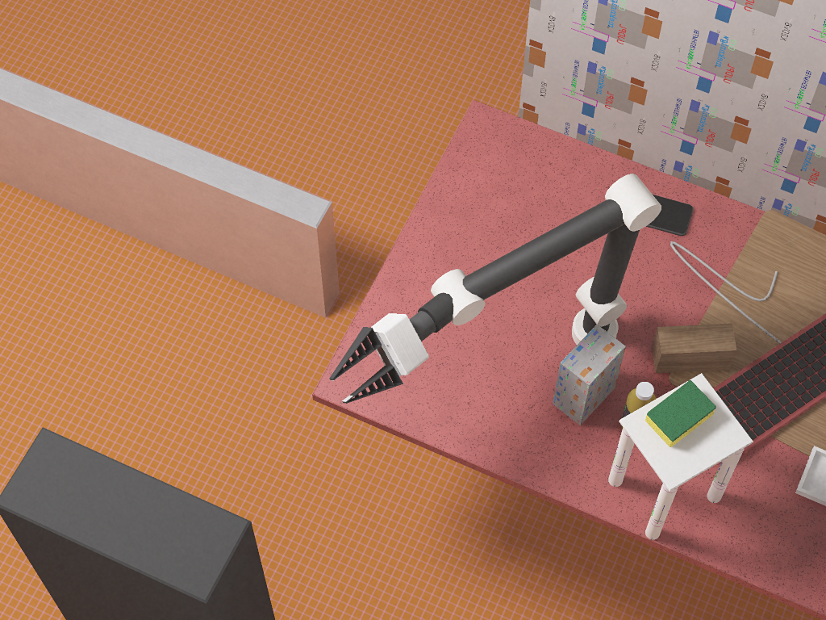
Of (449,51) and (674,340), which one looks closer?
(674,340)

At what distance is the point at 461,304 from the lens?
8.779 ft

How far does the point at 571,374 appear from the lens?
2826 mm

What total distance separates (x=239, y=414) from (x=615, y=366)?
44.15 inches

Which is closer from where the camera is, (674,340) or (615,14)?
(674,340)

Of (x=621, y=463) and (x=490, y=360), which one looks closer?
(x=621, y=463)

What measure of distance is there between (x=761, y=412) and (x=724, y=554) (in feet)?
0.905

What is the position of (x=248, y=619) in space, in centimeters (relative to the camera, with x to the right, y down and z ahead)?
(-31.2, 58.9, 310.3)

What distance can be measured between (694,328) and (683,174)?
0.894 metres

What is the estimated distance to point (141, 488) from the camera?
284.9 cm

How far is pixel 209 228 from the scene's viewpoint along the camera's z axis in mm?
3681

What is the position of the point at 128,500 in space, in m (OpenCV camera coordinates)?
(-0.495, 0.331, 2.839)

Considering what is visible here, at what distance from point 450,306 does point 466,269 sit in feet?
1.442

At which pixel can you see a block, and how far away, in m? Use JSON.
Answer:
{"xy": [694, 348], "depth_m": 2.940}

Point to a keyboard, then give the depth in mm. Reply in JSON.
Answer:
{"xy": [778, 383], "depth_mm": 2977}

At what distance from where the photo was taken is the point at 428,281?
3.098m

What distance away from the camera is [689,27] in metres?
3.335

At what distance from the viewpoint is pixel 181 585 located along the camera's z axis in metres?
2.767

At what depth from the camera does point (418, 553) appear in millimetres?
3542
